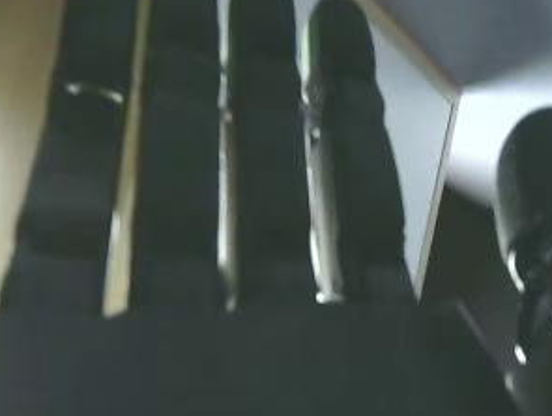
[request] Point (448,40) and point (23,104): which is further from the camera?
A. point (448,40) B. point (23,104)
[reply] A.
[request] the depth at point (524,79)?
A. 90 centimeters B. 62 centimeters C. 129 centimeters D. 43 centimeters
[reply] D.
[request] Could you figure out which of point (446,59) and point (511,27) is farther away?
A. point (446,59) B. point (511,27)
[reply] A.
[request] Give me the range from the camera to point (384,8).
A. 21 centimeters B. 40 centimeters
[reply] B.
[request] Let me know the depth of point (8,81).
A. 71 centimeters B. 35 centimeters C. 142 centimeters D. 18 centimeters
[reply] B.
[request] How far is point (448,40) away from point (446,59)?
A. 2 centimeters B. 3 centimeters
[reply] B.
[request] Roughly how far is point (384,8) from point (8,81) in the actual scene?
A. 37 centimeters B. 15 centimeters C. 58 centimeters D. 23 centimeters
[reply] D.
